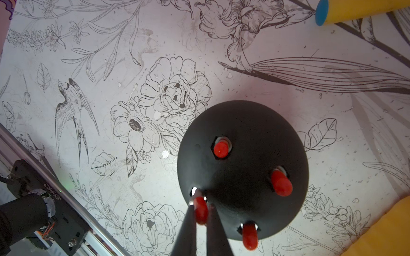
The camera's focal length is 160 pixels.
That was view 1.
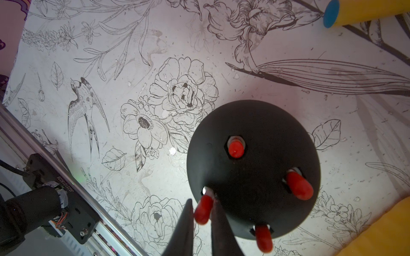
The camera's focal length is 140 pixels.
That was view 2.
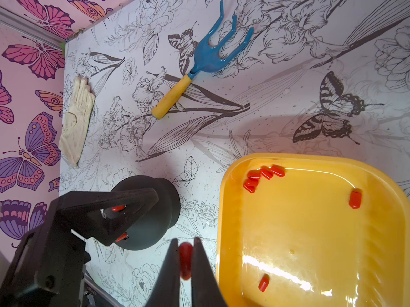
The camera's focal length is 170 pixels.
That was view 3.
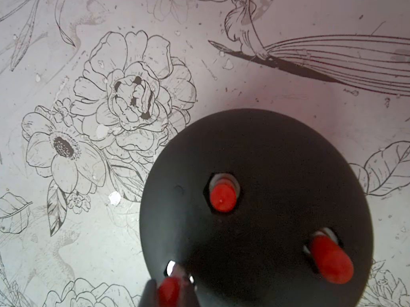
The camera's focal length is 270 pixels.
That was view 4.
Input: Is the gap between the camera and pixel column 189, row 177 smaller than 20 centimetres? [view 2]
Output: Yes.
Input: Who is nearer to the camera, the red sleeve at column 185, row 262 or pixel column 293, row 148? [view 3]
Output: The red sleeve at column 185, row 262.
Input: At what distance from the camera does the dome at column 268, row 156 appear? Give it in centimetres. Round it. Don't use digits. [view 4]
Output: Eleven centimetres.
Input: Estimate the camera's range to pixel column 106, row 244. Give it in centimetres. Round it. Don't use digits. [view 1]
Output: Twenty-nine centimetres.
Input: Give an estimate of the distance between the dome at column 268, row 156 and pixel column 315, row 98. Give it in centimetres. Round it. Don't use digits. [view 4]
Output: Eleven centimetres.
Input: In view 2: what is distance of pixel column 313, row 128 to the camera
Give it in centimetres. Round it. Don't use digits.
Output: Eighteen centimetres.
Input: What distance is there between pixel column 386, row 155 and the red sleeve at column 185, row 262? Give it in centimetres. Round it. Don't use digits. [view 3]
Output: Twenty-five centimetres.
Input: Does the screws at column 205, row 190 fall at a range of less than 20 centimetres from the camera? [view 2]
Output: Yes.
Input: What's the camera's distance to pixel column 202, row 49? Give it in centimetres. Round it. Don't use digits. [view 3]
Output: Thirty-one centimetres.
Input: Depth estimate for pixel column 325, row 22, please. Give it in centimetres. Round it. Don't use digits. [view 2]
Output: Sixteen centimetres.
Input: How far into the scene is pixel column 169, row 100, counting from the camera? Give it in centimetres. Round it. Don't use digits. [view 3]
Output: Thirty-three centimetres.
